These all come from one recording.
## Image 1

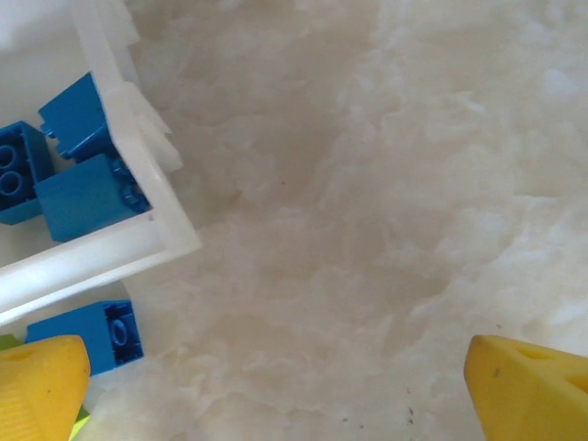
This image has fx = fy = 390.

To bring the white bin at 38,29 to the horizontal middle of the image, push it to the right.
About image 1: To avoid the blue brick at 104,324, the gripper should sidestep right.
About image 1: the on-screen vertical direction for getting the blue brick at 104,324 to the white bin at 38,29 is up
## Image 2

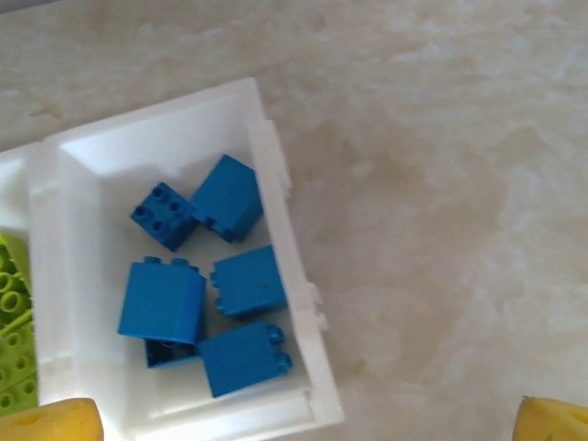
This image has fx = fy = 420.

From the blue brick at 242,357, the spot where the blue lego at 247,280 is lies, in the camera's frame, 1 mm to the right, 41 mm up and 11 mm forward.
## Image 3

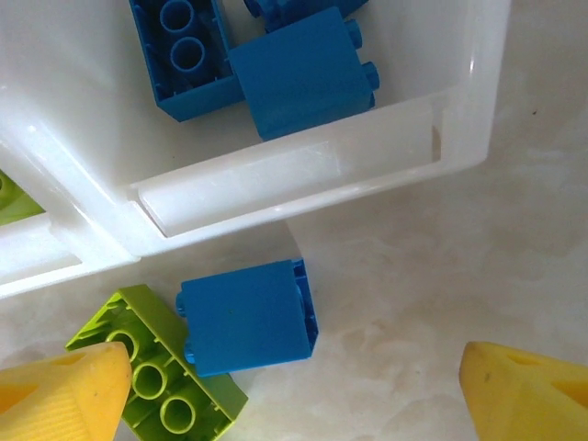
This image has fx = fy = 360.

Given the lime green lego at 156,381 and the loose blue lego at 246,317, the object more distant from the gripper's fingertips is the lime green lego.
